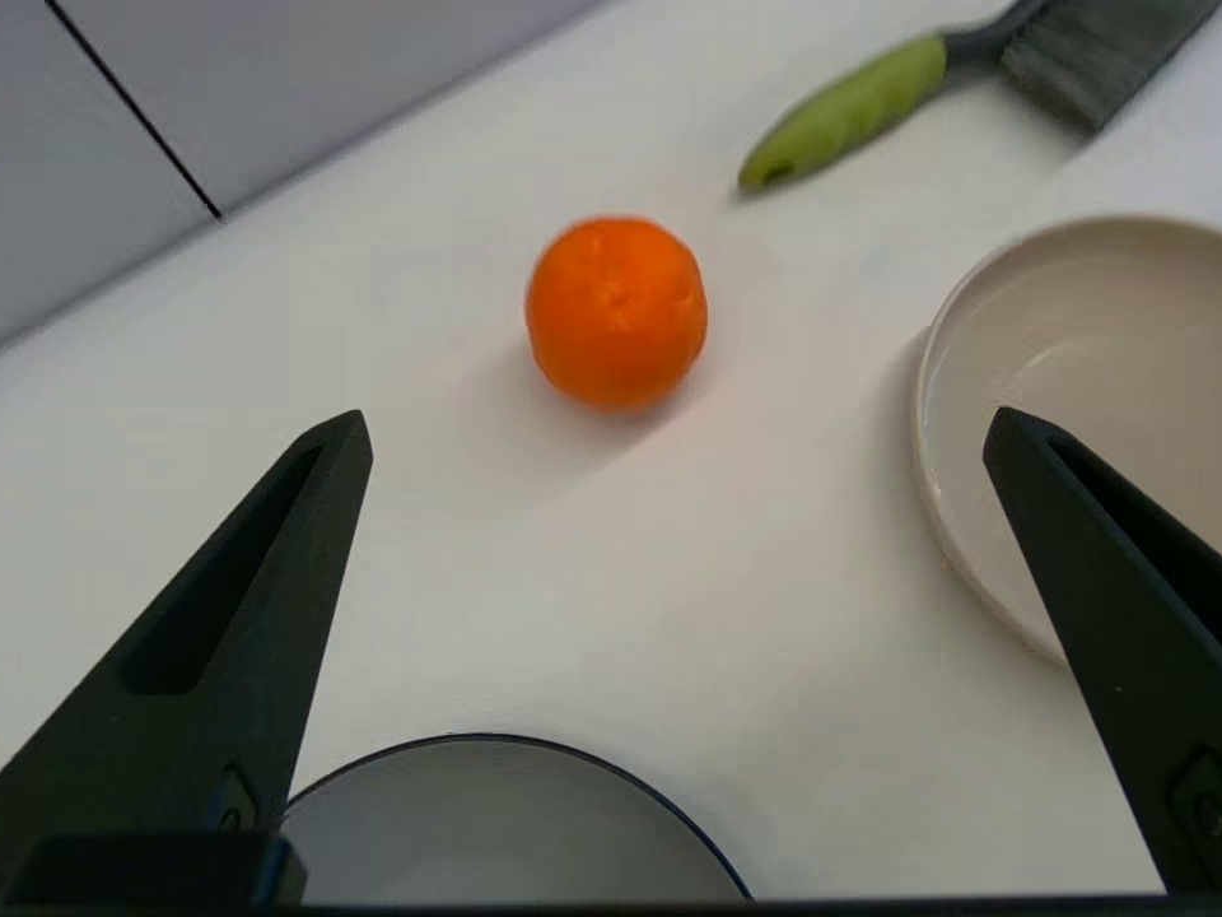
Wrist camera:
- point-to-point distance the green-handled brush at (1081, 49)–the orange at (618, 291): 28.8 cm
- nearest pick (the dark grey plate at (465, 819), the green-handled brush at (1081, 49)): the dark grey plate
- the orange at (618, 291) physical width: 6.9 cm
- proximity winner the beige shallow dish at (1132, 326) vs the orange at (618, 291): the orange
